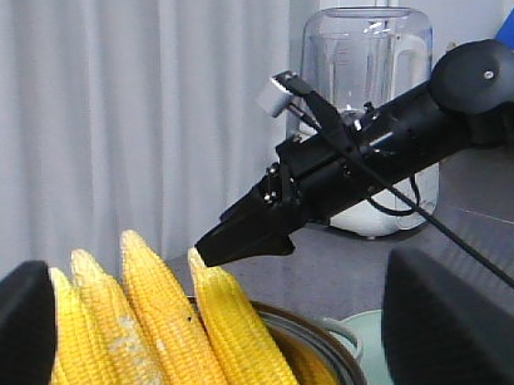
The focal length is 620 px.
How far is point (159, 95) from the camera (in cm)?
87.8
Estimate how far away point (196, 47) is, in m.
0.904
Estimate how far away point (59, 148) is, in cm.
80.3
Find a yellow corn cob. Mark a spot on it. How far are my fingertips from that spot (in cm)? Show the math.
Where the fingertips would meet: pixel (217, 294), depth ~ 12.0 cm
Yellow corn cob: pixel (166, 314), depth ~ 49.9 cm
Forward = object depth - fingertip depth = 49.9 - 12.0 = 37.9 cm
Right of the fingertips ~ -4.0 cm
Down from the fingertips ~ 11.0 cm
Straight-line distance = sqrt(forward**2 + right**2 + down**2) = sqrt(37.9**2 + (-4.0)**2 + 11.0**2) = 39.7 cm
